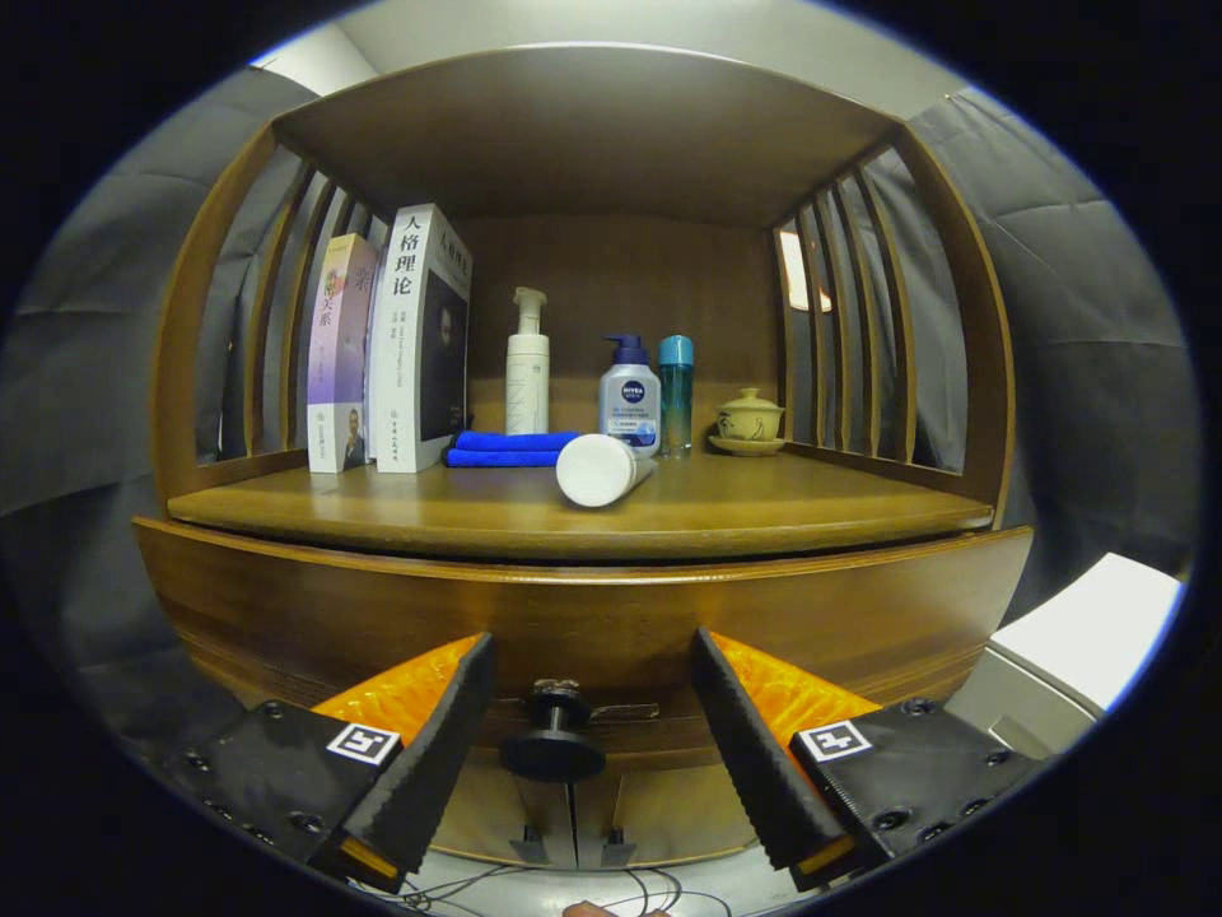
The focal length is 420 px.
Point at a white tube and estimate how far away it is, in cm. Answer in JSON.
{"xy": [603, 469], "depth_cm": 20.5}
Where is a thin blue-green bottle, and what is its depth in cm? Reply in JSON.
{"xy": [676, 345], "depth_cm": 39.9}
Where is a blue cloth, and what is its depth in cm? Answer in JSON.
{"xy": [472, 441], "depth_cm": 34.6}
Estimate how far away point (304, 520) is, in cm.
16.4
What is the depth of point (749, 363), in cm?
50.4
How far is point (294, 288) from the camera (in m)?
0.273
